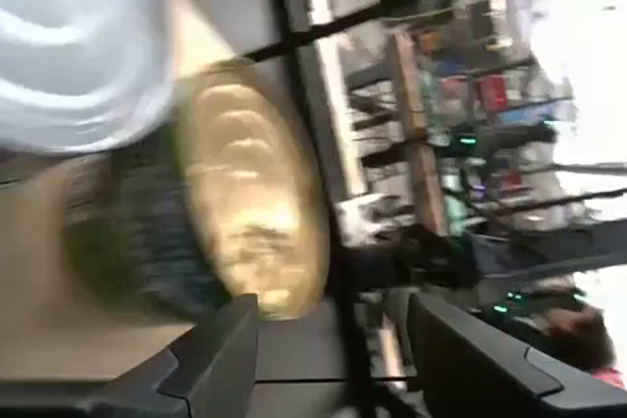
(1) Say the move that gets the fingers lined up with the gold-lidded tin at column 251, row 197.
Options: 25 mm left, 24 mm up | 25 mm right, 24 mm up | 25 mm right, 24 mm down | 25 mm left, 24 mm down
Solution: 25 mm left, 24 mm up
(2) What's the approach-axis offset to the gold-lidded tin at column 251, row 197 from the fingertips?
Options: 29 mm | 10 mm | 17 mm | 49 mm
Solution: 29 mm
